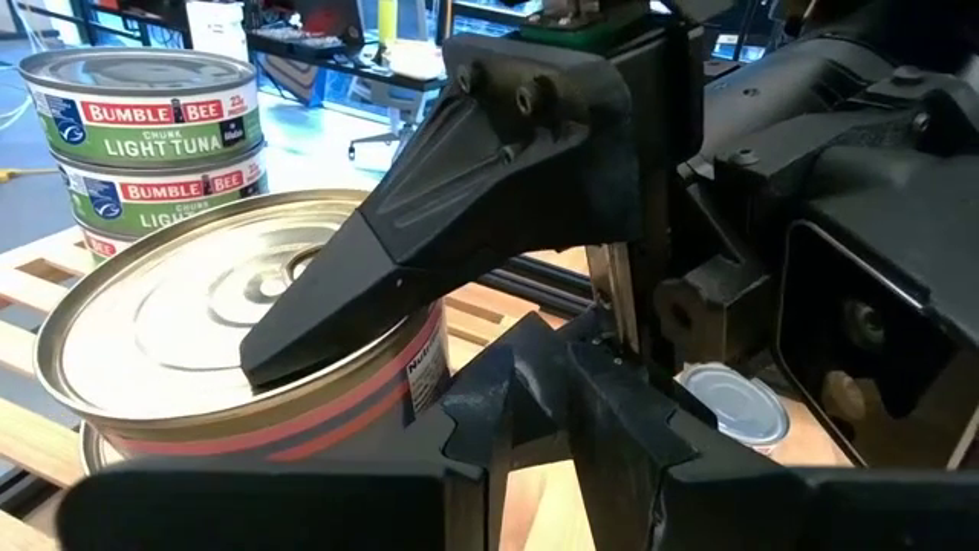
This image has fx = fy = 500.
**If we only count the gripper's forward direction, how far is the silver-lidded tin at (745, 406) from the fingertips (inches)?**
about 9.0 inches

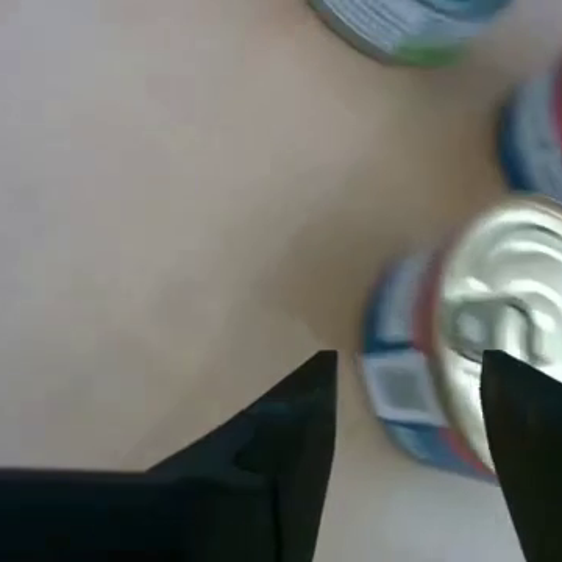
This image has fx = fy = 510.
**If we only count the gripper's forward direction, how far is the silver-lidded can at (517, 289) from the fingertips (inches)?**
about 1.2 inches

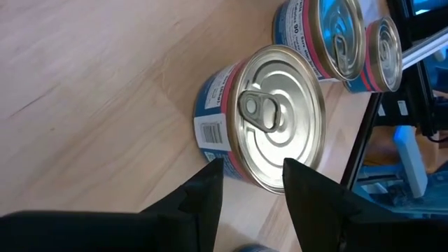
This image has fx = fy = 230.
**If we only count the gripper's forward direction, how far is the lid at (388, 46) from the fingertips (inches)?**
about 6.9 inches

